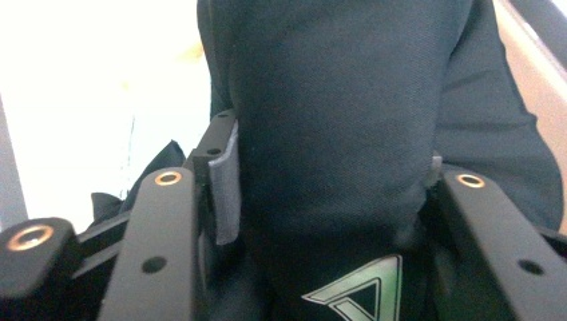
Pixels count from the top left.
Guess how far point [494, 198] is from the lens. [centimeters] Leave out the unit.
6.9
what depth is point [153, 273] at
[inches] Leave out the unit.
2.2
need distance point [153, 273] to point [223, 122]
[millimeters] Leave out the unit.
54
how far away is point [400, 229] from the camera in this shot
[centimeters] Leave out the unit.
7.9
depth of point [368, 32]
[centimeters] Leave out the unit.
7.5
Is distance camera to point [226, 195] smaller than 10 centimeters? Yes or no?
Yes
